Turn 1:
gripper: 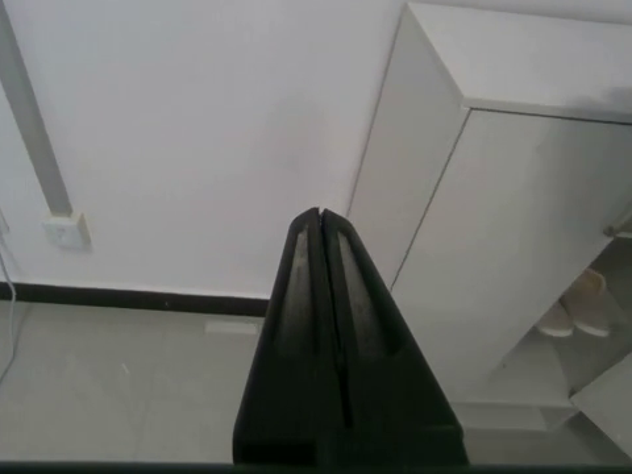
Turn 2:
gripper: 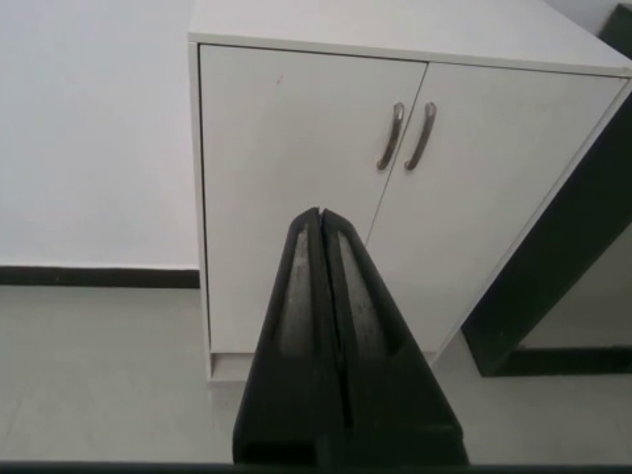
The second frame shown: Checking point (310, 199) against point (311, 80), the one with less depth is point (311, 80).
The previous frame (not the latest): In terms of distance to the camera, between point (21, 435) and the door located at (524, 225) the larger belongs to point (21, 435).
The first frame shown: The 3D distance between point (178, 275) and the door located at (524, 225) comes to eighty-three centimetres.
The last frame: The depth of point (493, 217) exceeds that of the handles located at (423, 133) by sixteen centimetres.
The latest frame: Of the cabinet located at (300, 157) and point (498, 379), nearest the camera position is the cabinet located at (300, 157).
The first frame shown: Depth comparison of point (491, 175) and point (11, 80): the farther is point (11, 80).
